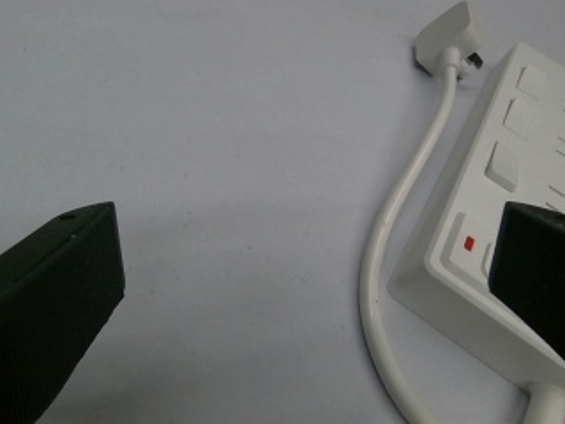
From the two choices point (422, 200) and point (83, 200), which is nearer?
point (83, 200)

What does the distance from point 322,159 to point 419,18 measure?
0.17 m

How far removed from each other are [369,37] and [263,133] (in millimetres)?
122

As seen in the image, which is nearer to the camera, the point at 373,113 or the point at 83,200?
the point at 83,200

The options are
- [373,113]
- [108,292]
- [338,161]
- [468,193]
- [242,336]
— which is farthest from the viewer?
[373,113]

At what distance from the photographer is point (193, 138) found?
0.16 m

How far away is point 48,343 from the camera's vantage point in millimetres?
65

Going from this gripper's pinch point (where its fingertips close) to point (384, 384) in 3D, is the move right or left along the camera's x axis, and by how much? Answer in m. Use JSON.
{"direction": "right", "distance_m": 0.023}

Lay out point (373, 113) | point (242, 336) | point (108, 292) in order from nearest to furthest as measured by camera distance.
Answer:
1. point (108, 292)
2. point (242, 336)
3. point (373, 113)

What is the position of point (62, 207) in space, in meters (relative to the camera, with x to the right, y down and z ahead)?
(-0.073, -0.001, 0.126)

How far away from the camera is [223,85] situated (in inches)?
7.07

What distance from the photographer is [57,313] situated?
6.7 centimetres

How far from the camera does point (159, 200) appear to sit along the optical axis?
138mm

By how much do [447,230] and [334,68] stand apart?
119mm

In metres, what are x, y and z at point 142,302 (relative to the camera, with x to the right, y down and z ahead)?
(-0.043, 0.028, 0.117)

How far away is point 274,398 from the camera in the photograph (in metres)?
0.11

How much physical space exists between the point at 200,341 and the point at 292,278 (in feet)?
0.13

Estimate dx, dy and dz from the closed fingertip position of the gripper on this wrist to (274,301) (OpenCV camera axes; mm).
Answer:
(-12, 24, 17)

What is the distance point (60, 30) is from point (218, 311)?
5.67 inches

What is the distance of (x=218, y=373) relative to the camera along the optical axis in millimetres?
113

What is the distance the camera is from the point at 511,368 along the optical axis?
135mm

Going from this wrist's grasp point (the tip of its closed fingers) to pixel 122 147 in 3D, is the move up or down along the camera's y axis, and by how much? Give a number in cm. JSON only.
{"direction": "up", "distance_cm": 3.1}

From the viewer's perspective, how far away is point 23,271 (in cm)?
6.2

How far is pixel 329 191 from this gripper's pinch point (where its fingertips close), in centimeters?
5.4

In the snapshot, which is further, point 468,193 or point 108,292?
point 468,193

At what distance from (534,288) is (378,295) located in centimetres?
6.7

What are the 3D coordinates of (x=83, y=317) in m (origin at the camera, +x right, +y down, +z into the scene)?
(-0.039, 0.021, 0.074)
